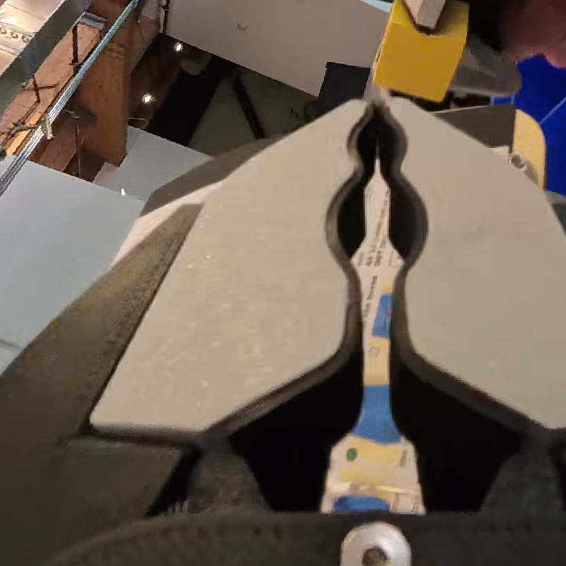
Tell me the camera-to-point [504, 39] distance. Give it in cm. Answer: About 22.0 cm.
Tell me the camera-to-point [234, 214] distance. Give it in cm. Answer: About 9.4 cm.
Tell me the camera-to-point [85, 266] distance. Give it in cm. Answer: About 489.7 cm.
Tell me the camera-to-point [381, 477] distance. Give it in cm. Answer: About 33.2 cm.
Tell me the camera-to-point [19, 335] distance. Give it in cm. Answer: About 465.0 cm.
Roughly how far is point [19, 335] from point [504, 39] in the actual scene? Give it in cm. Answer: Best guess: 481.9 cm.
